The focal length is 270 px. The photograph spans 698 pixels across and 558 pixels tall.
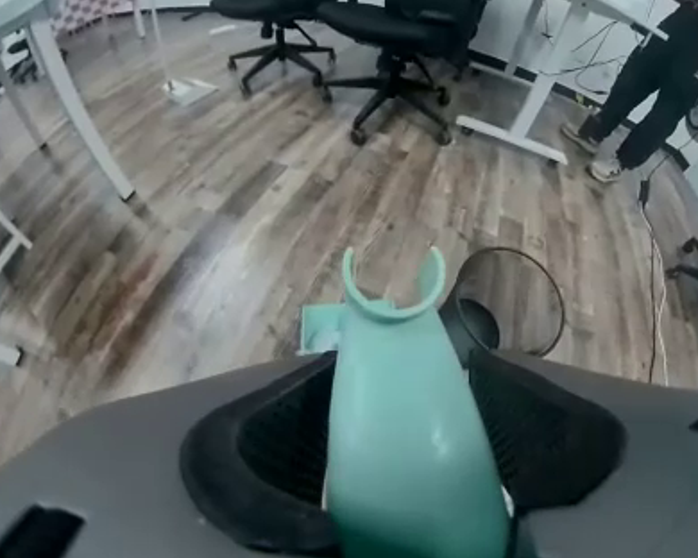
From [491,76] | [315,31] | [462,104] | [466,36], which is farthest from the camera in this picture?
[315,31]

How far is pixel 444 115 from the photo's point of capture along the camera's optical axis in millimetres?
1158

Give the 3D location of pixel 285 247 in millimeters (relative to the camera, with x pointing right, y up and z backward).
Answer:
(-194, 91, -826)

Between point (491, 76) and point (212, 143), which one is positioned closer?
point (212, 143)

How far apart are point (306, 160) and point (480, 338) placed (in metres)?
0.877

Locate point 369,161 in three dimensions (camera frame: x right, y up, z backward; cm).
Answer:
(7.0, 45.5, -98.5)

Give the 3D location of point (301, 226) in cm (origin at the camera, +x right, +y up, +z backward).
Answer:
(-15.4, 16.5, -85.8)

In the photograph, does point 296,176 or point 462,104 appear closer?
point 296,176

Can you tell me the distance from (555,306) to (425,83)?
1172 millimetres

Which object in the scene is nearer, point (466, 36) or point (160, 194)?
point (466, 36)

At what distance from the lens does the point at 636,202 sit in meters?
0.934

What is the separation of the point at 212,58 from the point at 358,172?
158.3cm

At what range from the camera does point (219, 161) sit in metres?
0.985

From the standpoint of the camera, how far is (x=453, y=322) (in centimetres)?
50.1

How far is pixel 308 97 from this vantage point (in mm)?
1197

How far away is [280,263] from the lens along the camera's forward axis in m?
0.804

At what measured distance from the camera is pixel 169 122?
1.115m

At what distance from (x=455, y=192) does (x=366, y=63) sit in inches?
48.62

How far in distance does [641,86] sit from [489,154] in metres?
0.955

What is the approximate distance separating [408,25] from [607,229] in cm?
120.2

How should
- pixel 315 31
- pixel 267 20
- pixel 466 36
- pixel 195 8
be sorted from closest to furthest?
pixel 466 36 < pixel 267 20 < pixel 315 31 < pixel 195 8

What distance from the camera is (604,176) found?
3.146ft

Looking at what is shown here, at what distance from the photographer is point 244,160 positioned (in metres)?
0.989
